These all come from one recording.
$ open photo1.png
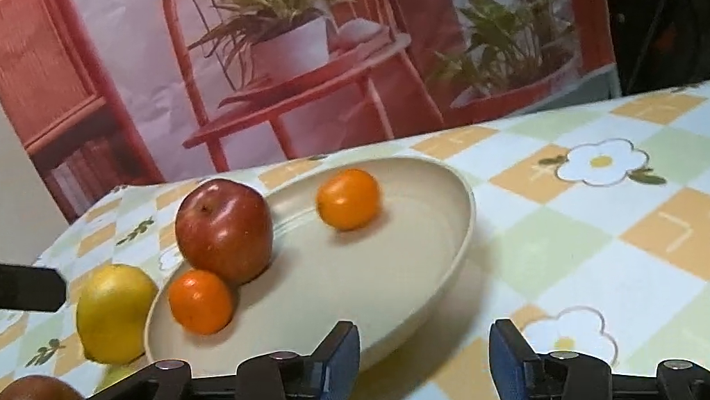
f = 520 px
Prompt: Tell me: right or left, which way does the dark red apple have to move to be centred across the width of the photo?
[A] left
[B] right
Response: [B]

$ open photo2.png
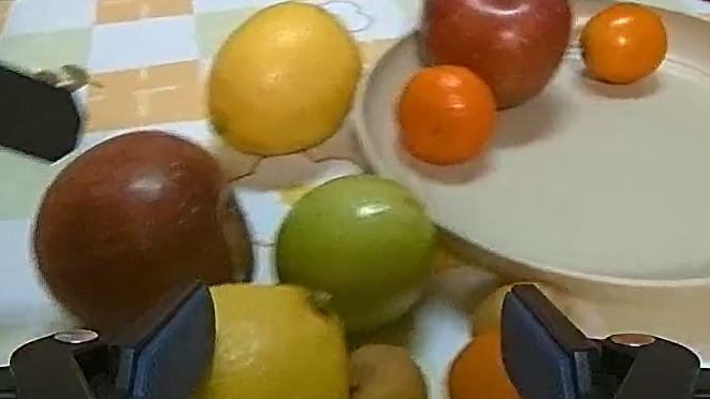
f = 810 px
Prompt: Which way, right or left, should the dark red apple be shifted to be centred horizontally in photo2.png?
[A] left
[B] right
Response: [A]

